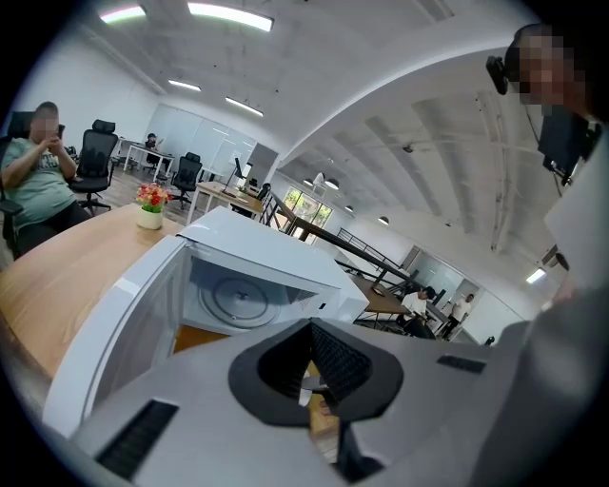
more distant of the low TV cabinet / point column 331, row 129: Not in view.
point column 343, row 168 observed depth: 5.0 metres.
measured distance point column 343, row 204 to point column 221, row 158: 4.9 metres.
